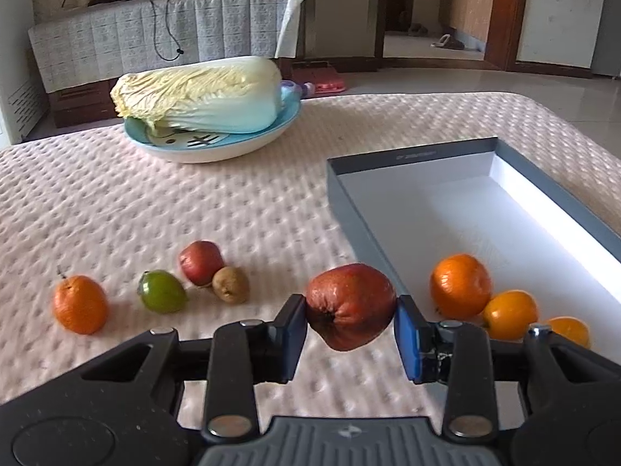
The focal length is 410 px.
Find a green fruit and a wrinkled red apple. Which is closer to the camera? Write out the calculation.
Green fruit: at (162, 292), depth ≈ 22.8 cm
Wrinkled red apple: at (350, 314), depth ≈ 13.5 cm
Compare the depths: 13.5 < 22.8
Closer: wrinkled red apple
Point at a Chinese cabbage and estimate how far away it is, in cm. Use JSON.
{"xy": [200, 95], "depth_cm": 38.8}
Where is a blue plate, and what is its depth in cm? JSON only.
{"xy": [222, 146], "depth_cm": 35.6}
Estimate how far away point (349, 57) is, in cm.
213.2
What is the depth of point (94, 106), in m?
1.50
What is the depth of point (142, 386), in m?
0.07
